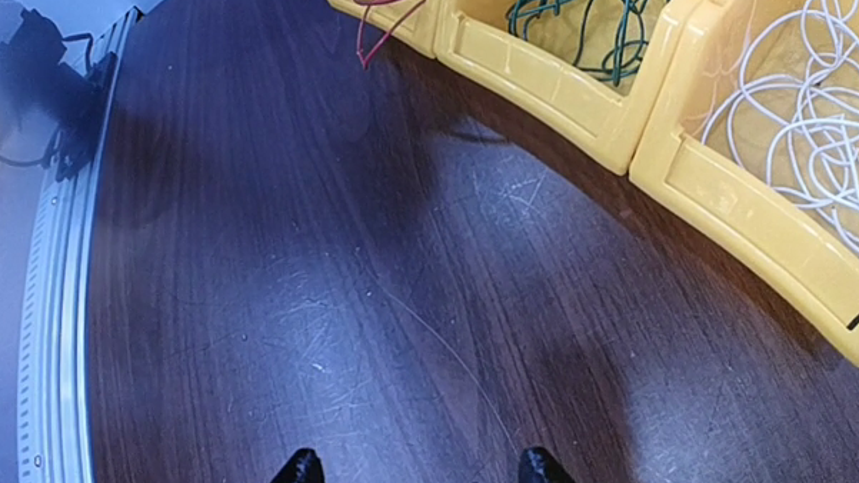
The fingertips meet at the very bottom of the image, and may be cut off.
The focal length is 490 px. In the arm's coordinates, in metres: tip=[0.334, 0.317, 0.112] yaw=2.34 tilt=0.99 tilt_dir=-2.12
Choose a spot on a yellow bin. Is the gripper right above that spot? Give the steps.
Yellow bin: at (598, 117)
Spot straight below the gripper: (512, 470)
Gap right in the image ≈ 0.056 m
Gap up in the image ≈ 0.123 m
Image right, in the arm's axes = (cos(yaw), sin(yaw)) = (cos(2.34), sin(2.34)) = (-0.696, 0.718)
Image up, in the arm's axes = (-sin(yaw), cos(yaw)) = (-0.718, -0.696)
Move = gap right × image right + gap up × image up = 0.056 × (-0.696, 0.718) + 0.123 × (-0.718, -0.696) = (-0.127, -0.045) m
Goal = tip + move = (0.334, 0.317) + (-0.127, -0.045) = (0.207, 0.272) m
Distance to move = √((-0.127)² + (-0.045)²) = 0.135 m
Lined up (within 0.02 m)? 0.135 ≥ 0.02, so no
